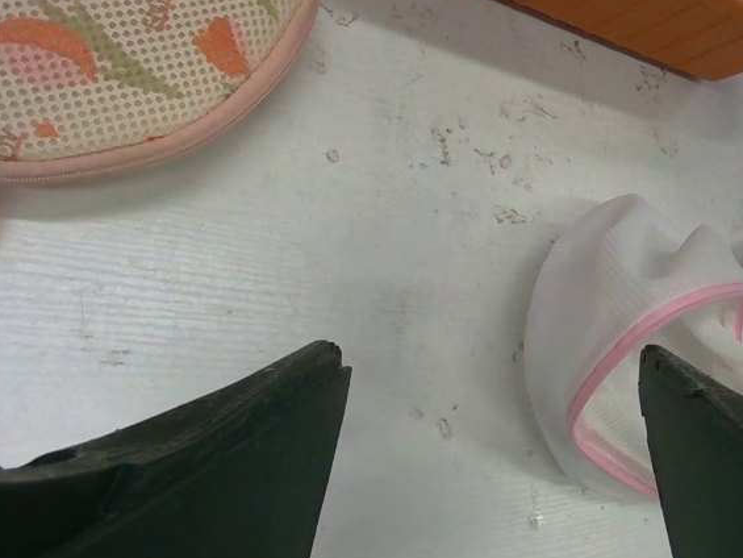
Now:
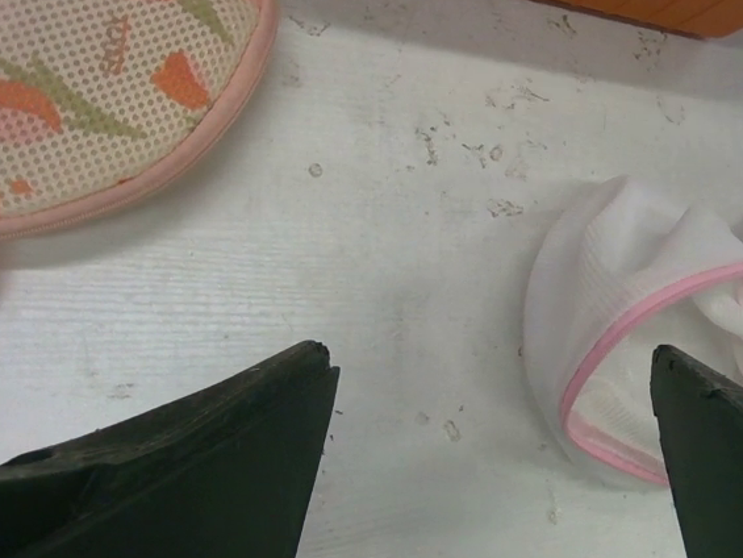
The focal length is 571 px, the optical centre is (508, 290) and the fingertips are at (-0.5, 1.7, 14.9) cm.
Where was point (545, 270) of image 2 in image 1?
[551, 276]
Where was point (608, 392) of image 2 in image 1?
[609, 398]
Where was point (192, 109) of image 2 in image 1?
[230, 76]
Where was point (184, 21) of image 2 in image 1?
out of view
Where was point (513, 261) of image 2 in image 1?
[514, 267]
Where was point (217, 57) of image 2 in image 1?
[261, 28]
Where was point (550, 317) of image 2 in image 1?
[559, 320]
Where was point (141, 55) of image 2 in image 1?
[186, 16]
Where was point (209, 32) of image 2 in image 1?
[256, 3]
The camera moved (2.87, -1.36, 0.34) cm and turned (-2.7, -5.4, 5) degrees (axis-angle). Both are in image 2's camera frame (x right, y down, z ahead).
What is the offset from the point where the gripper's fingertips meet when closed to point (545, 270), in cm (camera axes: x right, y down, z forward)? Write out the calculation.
Same point in image 1: (551, 276)
Lens distortion: small
Without the rotation = (551, 276) rotated by (2.7, 5.4, -5) degrees = (603, 243)
Shift in x = 603 − 545 = 58 px
Pixels from centre = 603 − 508 = 95 px
Depth = (focal length × move right − pixels from centre × move ahead) / shift = (571 × 2.87 − 95 × 0.34) / 58 = (1638.77 − 32.3) / 58 = 1606.47 / 58 = 27.7 cm
Right of the camera = (x − centre x) × depth / focal length = (545 − 508) × 27.7 / 571 = 1.8 cm
Down from the camera = (y − centre y) × depth / focal length = (270 − 290) × 27.7 / 571 = -1.0 cm
Offset = (right, down, depth) − fingertips = (1.8, -1.0, 27.7) − (-0.5, 1.7, 14.9) = (2.3, -2.7, 12.8) cm
Is that point where the fingertips would close? no
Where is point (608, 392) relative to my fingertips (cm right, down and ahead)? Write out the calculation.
Same point in image 1: (609, 398)
Lens distortion: small
Without the rotation = (609, 398) rotated by (2.7, 5.4, -5) degrees = (673, 361)
Shift in x = 673 − 608 = 65 px
Pixels from centre = 673 − 508 = 165 px
Depth = (focal length × move right − pixels from centre × move ahead) / shift = (571 × 2.87 − 165 × 0.34) / 65 = (1638.77 − 56.1) / 65 = 1582.67 / 65 = 24.3 cm
Right of the camera = (x − centre x) × depth / focal length = (608 − 508) × 24.3 / 571 = 4.3 cm
Down from the camera = (y − centre y) × depth / focal length = (392 − 290) × 24.3 / 571 = 4.3 cm
Offset = (right, down, depth) − fingertips = (4.3, 4.3, 24.3) − (-0.5, 1.7, 14.9) = (4.8, 2.6, 9.4) cm
Is that point where the fingertips would close? no
